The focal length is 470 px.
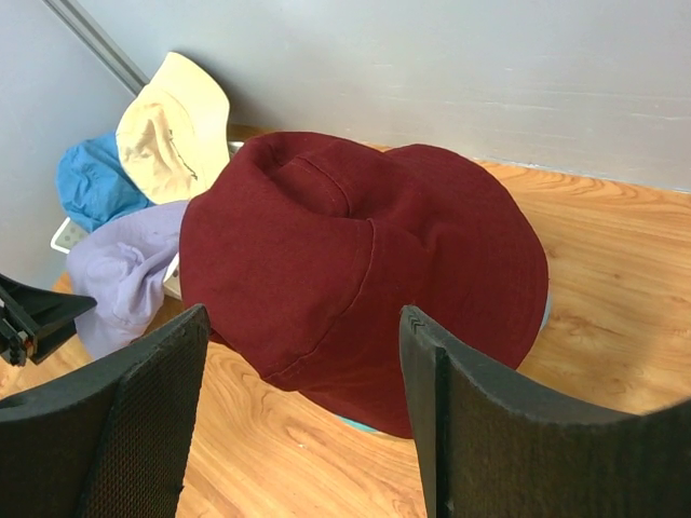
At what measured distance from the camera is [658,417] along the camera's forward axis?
41 mm

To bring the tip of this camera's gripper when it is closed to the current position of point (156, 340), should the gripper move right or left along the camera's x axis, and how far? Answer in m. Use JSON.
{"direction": "left", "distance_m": 0.032}

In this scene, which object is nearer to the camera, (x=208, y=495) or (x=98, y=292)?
(x=208, y=495)

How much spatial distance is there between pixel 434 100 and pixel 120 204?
19.04 inches

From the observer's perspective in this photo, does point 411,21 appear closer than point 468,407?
No

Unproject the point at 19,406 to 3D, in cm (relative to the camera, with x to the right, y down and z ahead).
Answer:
(-4.9, 2.2, 6.7)

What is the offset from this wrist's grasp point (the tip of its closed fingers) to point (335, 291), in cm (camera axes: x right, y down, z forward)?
(0.8, -0.3, 6.6)

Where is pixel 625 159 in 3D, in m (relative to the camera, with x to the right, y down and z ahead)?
(0.244, -0.087, 0.413)

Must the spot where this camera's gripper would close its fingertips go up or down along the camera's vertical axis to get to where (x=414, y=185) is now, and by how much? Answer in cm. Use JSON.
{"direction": "up", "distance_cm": 5.9}

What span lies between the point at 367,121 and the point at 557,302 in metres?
0.304

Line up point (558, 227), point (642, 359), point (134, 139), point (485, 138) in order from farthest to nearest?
point (134, 139)
point (485, 138)
point (558, 227)
point (642, 359)

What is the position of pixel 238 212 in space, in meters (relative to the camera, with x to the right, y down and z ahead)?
(-0.056, -0.024, 0.237)

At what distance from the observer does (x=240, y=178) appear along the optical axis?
0.802 feet

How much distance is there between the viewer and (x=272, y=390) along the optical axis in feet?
1.569

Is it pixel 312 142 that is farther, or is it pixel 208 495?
pixel 208 495

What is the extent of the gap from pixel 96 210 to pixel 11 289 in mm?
190

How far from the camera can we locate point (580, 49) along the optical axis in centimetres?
34.5

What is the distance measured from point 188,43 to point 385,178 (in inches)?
20.06

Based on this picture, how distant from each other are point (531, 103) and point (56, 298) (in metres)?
0.560

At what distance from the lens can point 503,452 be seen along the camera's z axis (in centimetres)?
6.6

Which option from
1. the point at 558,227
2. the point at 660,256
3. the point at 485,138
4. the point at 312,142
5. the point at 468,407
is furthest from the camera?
the point at 485,138

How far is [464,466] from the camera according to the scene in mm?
84

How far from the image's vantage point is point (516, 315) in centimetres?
26.8

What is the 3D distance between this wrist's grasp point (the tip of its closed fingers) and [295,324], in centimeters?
7.2

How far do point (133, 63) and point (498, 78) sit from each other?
64.0 cm

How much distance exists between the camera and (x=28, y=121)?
70.3cm

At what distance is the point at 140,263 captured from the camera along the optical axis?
0.524 metres
